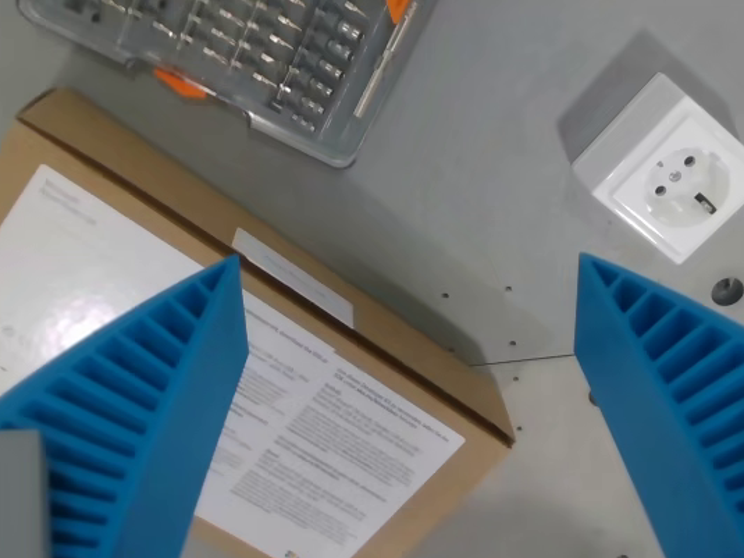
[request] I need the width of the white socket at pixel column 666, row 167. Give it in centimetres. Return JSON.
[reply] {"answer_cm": 7.4}
